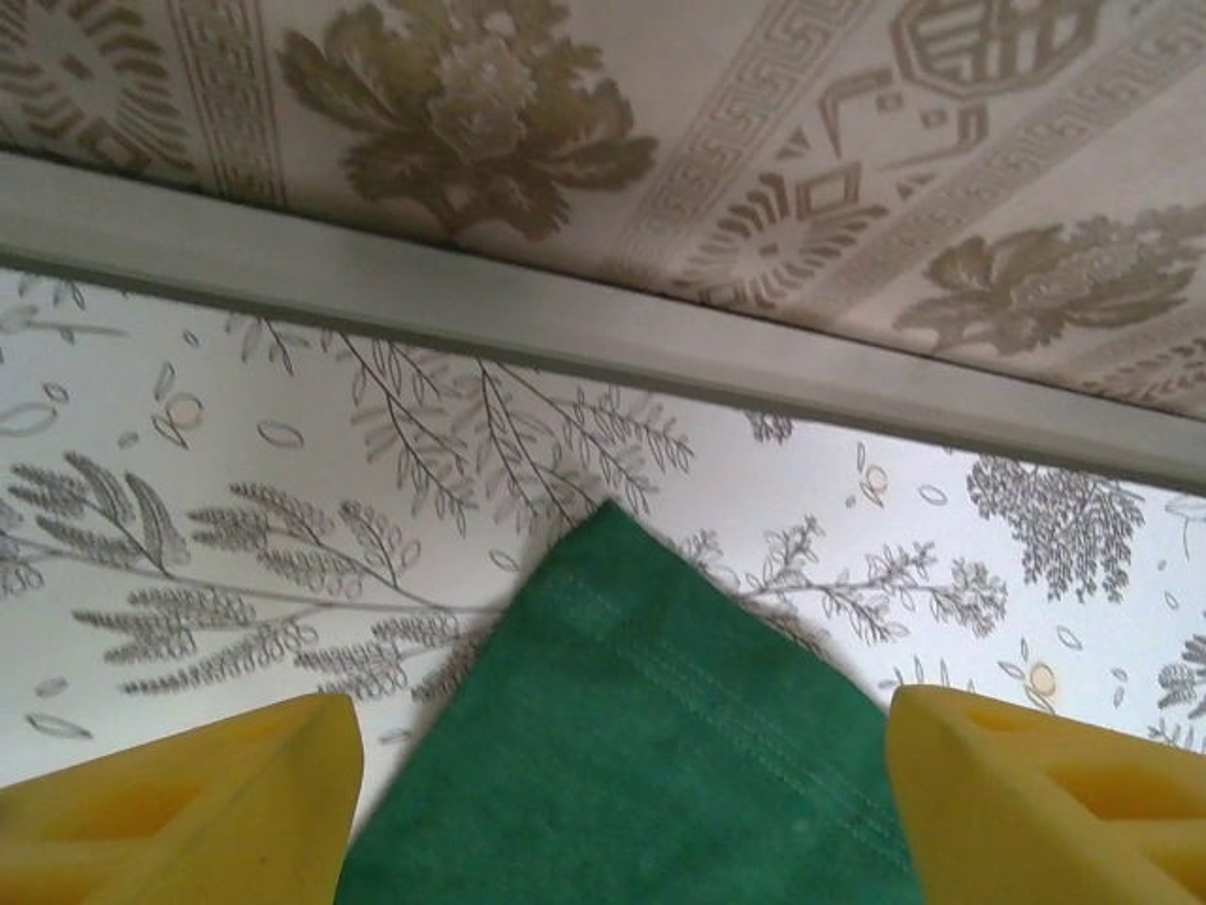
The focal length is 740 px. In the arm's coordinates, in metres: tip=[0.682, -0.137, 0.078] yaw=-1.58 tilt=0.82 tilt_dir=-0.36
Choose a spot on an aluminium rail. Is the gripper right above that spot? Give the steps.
Aluminium rail: at (566, 340)
Where the gripper would land: (535, 712)
Gap right in the image ≈ 0.008 m
Gap up in the image ≈ 0.082 m
Image right, in the arm's axes = (cos(yaw), sin(yaw)) = (cos(-1.58), sin(-1.58)) = (-0.009, -1.000)
Image up, in the arm's axes = (-sin(yaw), cos(yaw)) = (1.000, -0.009)
Move = gap right * image right + gap up * image up = 0.008 * (-0.009, -1.000) + 0.082 * (1.000, -0.009) = (0.082, -0.009) m
Goal = tip + move = (0.682, -0.137) + (0.082, -0.009) = (0.764, -0.146) m
Distance to move = sqrt(0.082^2 + (-0.009)^2) = 0.082 m
Lined up (within 0.02 m)? 0.082 >= 0.02, so no
